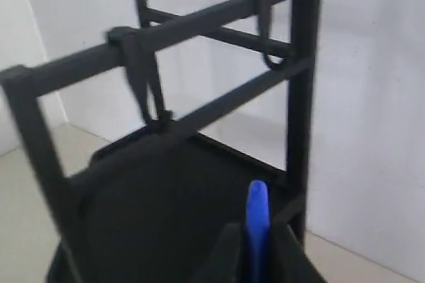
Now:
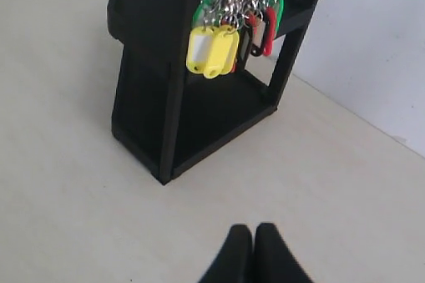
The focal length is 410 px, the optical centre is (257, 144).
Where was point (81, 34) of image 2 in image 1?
hidden
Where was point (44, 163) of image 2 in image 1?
out of view
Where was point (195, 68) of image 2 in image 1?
out of view
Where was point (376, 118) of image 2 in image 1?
out of view
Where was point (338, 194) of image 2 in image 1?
out of view
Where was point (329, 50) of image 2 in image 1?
[348, 207]
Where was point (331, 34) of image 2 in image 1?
[344, 191]
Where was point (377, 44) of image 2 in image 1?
[402, 197]
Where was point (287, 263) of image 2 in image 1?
on the gripper
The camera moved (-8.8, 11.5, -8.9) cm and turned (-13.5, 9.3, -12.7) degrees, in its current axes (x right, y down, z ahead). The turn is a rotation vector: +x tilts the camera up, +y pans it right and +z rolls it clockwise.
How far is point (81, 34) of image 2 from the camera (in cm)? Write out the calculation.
In image 1: hidden, so can't triangulate
Depth by eye ≈ 65.8 cm
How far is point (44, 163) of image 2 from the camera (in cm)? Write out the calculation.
In image 1: out of view, so can't triangulate
Depth by eye ≈ 48.6 cm
